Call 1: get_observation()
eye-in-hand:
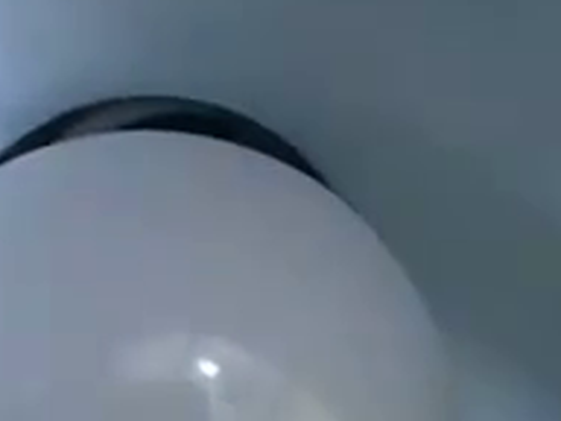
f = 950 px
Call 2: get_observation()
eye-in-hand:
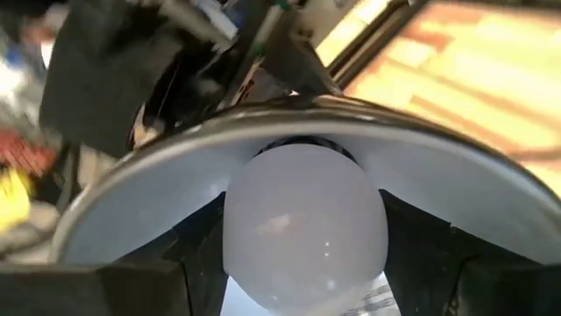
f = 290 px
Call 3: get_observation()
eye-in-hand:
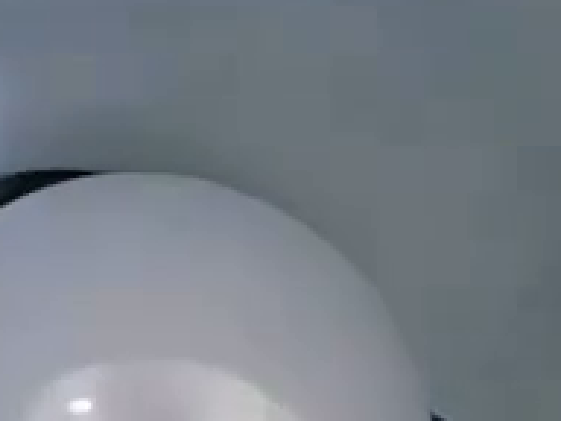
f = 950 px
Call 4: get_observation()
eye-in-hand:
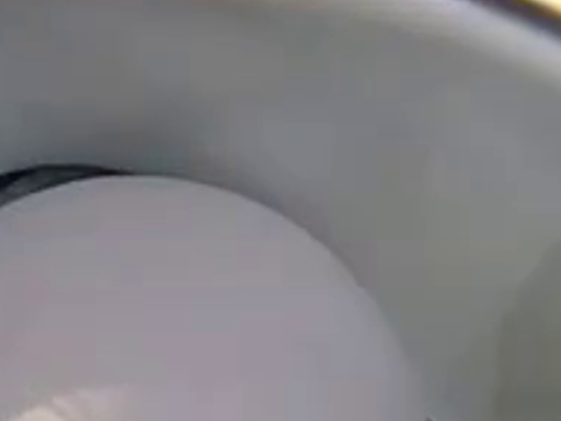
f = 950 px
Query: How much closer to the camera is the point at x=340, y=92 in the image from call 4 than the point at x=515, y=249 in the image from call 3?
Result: 2.0 centimeters.
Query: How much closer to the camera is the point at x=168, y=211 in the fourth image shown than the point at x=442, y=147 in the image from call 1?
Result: 2.5 centimeters.
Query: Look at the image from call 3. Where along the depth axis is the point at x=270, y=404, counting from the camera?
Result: Roughly 7.6 centimeters.
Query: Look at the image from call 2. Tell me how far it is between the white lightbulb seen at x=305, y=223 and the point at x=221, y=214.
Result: Roughly 2.7 centimeters.
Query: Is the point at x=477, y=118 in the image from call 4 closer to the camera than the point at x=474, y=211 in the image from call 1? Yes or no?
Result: Yes.
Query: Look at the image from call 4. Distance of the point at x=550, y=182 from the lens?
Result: Roughly 8.6 centimeters.
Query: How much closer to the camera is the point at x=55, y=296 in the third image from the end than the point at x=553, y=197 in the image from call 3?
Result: 5.7 centimeters.
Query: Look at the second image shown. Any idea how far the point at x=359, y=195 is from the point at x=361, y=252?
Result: Roughly 1.5 centimeters.
